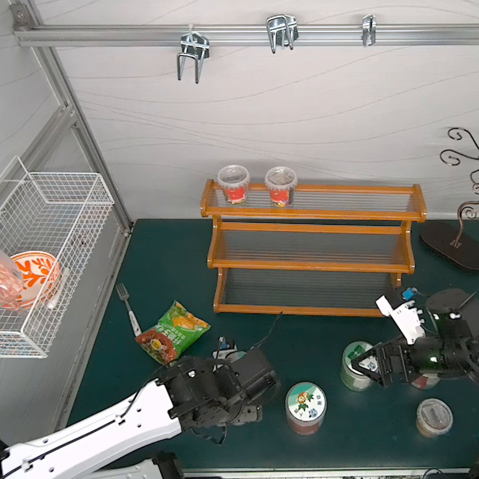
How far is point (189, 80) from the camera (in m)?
0.766
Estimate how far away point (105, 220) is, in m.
0.797
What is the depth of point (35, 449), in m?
0.430
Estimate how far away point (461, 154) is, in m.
0.958
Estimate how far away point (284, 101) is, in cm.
96.1
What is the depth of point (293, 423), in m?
0.786
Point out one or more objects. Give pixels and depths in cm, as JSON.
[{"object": "metal single hook", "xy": [368, 33], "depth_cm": 80.4}, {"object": "aluminium top rail", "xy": [23, 34], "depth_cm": 79.9}, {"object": "white handled fork", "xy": [123, 293], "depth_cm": 106.4}, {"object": "white wire basket", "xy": [6, 284], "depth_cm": 56.4}, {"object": "orange patterned bowl", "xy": [40, 272], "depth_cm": 69.0}]
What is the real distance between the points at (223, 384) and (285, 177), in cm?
46.4
